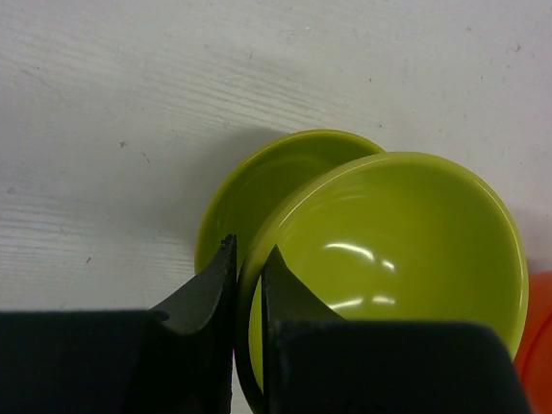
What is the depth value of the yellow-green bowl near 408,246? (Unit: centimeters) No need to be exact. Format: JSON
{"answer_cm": 17}
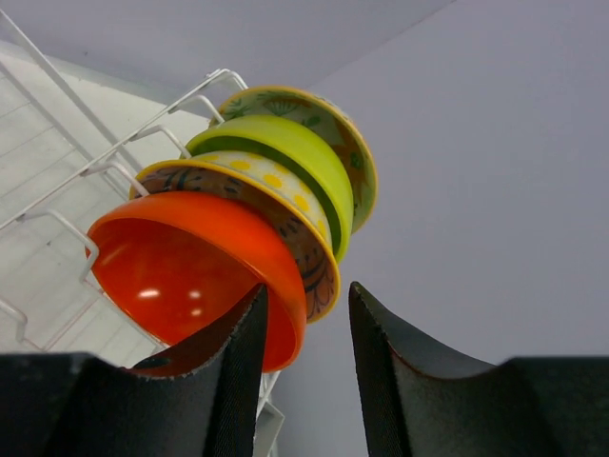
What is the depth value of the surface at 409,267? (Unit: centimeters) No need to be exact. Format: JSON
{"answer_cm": 47}
